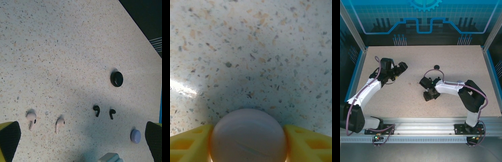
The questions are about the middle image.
**Question:** From this vantage point, how far off is the pale pink round case at (x=247, y=135)? Use a full sentence.
**Answer:** Along the camera's viewing axis, the pale pink round case at (x=247, y=135) is 7.5 cm out.

**Question:** Please compute the straight-line distance between the pale pink round case at (x=247, y=135) and the spot at pixel (x=331, y=131). Use a full sentence.
**Answer:** The spot at pixel (x=331, y=131) lies at a distance from the pale pink round case at (x=247, y=135) of about 6.4 cm.

**Question:** The spot at pixel (x=231, y=8) — depth? Use a full sentence.
**Answer:** The camera sees the spot at pixel (x=231, y=8) at a depth of 7.4 cm.

**Question:** The spot at pixel (x=331, y=131) nearer to the lens than the spot at pixel (x=196, y=26)? (yes/no)
**Answer:** No.

**Question:** How far is the spot at pixel (x=271, y=81) from where the picture was taken? Use a full sentence.
**Answer:** From the lens, the spot at pixel (x=271, y=81) is about 8.6 cm away.

**Question:** Find the depth of the spot at pixel (x=274, y=33). Use a full sentence.
**Answer:** The scene depth at the spot at pixel (x=274, y=33) is 7.8 cm.

